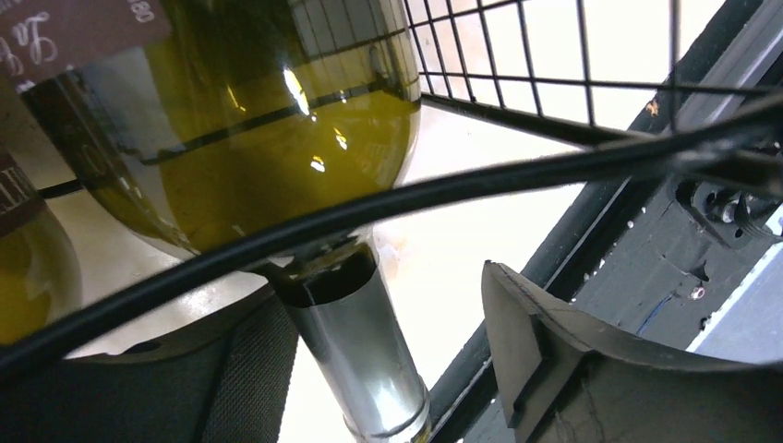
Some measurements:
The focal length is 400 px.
Q1. To blur out the wine bottle at (39, 267) for privacy, which half of the image can stay sharp, left or right?
A. left B. right
A1. B. right

Q2. If a left-to-right scan line sweeps across the photo, does it pass the gripper before or after the wine bottle at (39, 267)?
A. after B. before
A2. A. after

Q3. Would the wine bottle at (39, 267) lead if the wine bottle at (39, 267) and the label at (61, 34) got reeled in toward the camera together?
A. yes B. no
A3. B. no

